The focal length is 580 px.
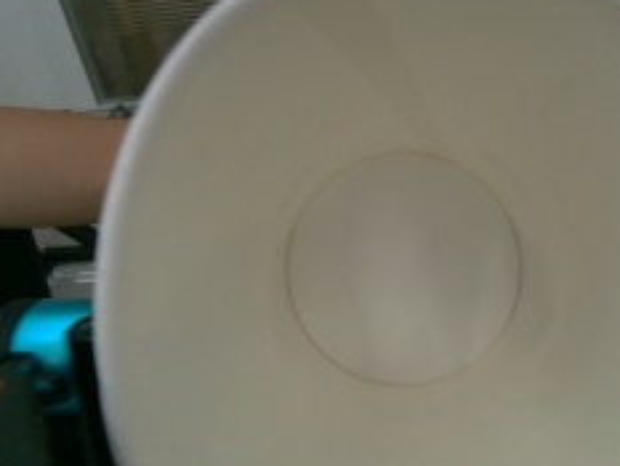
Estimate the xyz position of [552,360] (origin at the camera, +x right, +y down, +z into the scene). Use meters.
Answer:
(0.039, 0.021, 0.090)

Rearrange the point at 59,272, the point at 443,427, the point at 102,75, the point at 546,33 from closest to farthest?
the point at 546,33 < the point at 443,427 < the point at 59,272 < the point at 102,75

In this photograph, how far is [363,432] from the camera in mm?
94

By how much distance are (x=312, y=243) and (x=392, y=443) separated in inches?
1.45

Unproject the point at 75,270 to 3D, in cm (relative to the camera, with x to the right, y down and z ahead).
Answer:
(-57.2, 9.1, 149.8)

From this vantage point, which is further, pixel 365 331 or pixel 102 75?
pixel 102 75

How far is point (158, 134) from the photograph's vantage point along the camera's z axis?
0.07 metres

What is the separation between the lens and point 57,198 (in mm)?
408

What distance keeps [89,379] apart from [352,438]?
0.133ft

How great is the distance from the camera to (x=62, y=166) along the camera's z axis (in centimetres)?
40.0

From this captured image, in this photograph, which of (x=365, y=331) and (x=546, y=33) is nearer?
(x=546, y=33)

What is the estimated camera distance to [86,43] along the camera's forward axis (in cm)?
229.5

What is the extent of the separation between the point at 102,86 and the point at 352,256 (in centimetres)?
249.4

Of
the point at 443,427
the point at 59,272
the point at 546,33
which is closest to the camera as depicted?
the point at 546,33

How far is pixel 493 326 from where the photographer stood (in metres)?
0.11

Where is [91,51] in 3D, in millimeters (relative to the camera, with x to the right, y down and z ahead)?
(-831, -699, 2310)

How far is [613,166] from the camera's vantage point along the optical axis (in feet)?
0.25

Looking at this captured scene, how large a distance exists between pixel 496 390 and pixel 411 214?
3.4 centimetres

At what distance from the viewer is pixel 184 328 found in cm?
7.8

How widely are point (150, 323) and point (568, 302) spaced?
0.205ft

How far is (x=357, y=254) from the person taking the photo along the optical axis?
0.347 feet

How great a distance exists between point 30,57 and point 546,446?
8.221 ft

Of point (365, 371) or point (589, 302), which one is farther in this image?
point (365, 371)
